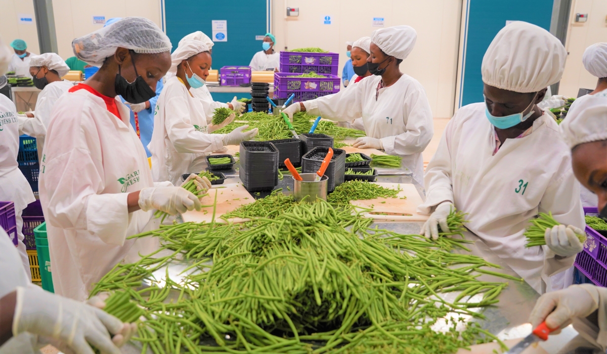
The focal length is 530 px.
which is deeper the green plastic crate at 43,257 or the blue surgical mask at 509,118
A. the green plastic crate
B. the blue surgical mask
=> A
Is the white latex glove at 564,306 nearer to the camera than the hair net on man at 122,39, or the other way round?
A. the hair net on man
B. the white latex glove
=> B
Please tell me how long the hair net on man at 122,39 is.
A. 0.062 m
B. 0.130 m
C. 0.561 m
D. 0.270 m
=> D
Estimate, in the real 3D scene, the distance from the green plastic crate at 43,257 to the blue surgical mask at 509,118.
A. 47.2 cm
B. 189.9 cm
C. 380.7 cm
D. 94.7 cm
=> B
